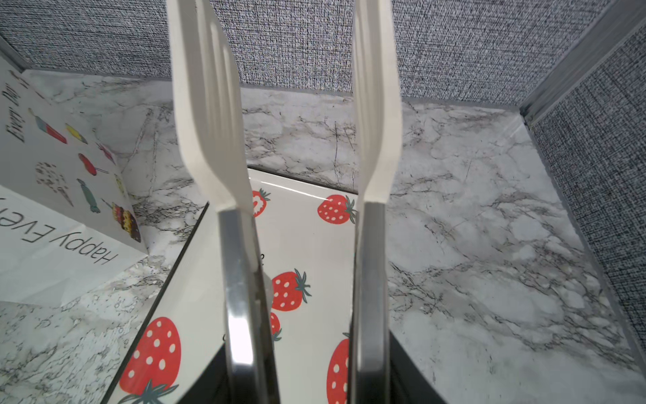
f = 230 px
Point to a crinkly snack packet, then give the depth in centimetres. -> not visible
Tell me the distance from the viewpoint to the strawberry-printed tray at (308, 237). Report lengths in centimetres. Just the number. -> 34.0
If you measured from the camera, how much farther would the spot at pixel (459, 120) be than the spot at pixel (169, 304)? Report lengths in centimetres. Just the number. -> 17.7
